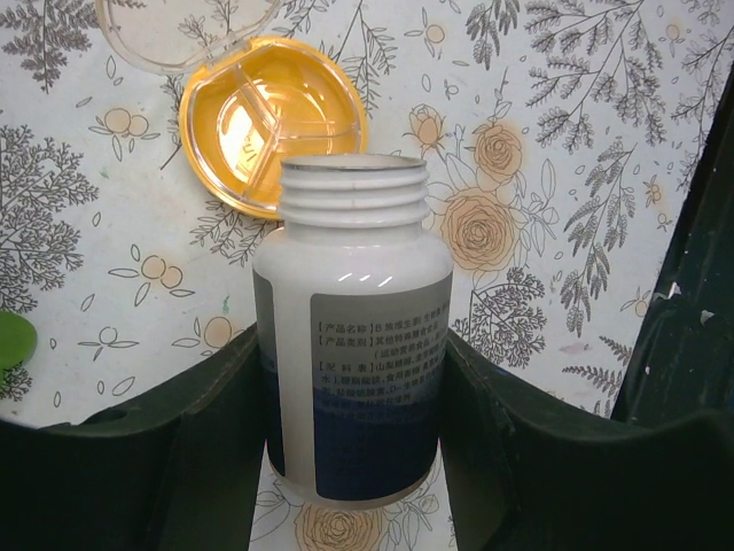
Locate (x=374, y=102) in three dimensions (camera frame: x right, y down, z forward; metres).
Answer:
(0.008, -0.081, 0.207)

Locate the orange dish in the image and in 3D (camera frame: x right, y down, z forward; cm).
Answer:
(270, 115), at (-3.7, -6.9, 19.0)

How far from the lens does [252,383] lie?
0.376 feet

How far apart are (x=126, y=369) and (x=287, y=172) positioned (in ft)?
0.407

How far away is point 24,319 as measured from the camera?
167 mm

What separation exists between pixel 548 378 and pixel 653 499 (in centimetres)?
19.7

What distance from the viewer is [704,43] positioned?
0.848 ft

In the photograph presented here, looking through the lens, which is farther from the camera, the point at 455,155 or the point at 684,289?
the point at 684,289

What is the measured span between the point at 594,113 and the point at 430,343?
20.0cm

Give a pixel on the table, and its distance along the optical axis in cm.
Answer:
(551, 138), 23.0 cm

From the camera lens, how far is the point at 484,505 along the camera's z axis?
8.3 cm

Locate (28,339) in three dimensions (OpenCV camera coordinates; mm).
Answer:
(-124, 22, 167)

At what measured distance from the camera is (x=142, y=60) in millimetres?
183

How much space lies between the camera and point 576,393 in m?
0.226

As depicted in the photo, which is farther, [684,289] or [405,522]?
[684,289]

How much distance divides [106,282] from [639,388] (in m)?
0.266

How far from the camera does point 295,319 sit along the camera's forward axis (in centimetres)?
9.8

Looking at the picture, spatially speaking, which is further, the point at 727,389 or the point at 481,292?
the point at 727,389

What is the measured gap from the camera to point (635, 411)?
0.239m

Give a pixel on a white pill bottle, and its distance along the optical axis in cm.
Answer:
(350,241), 9.5 cm
